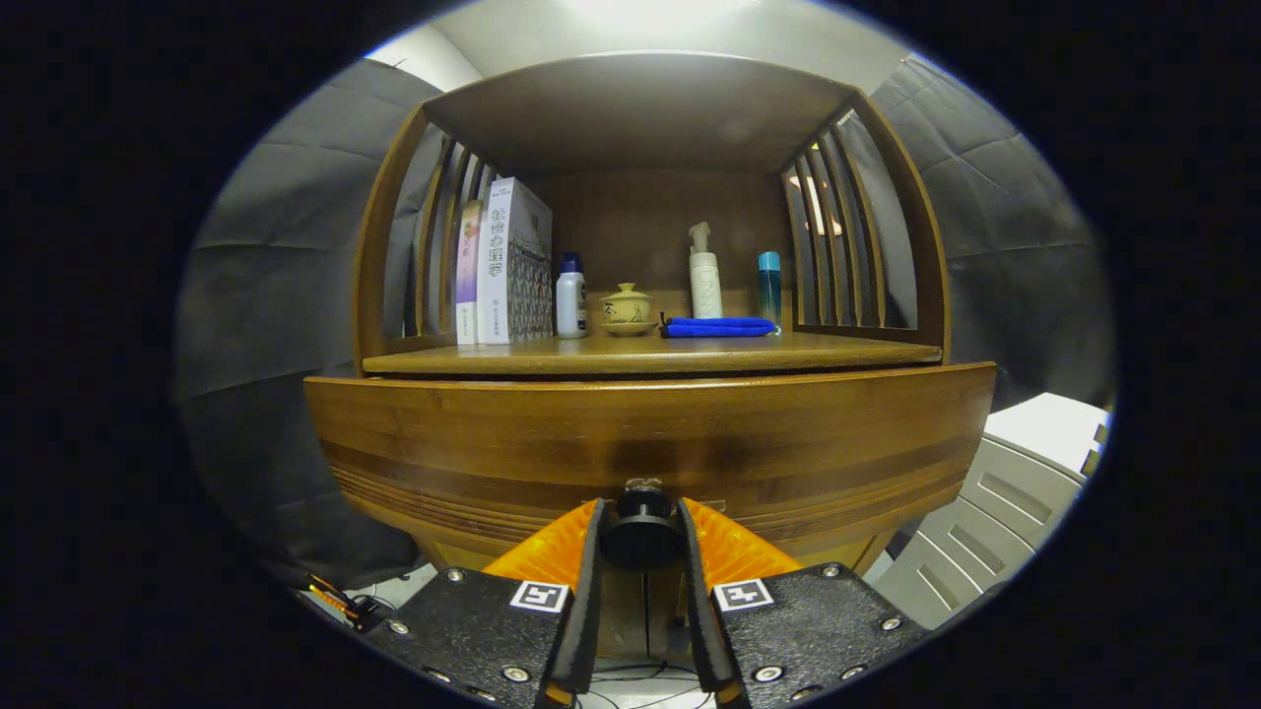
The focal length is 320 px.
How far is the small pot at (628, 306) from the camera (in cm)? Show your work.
Real span ≈ 8.1 cm
Edges: (601, 303), (650, 302)
Apparent span = sqrt((650 - 601)^2 + (303 - 302)^2) = 49 px
Distance = focal length * real span / apparent span = 320 * 8.1 / 49 = 52.9 cm
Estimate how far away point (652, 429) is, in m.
0.16
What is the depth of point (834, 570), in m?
0.06
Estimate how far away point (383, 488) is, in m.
0.18
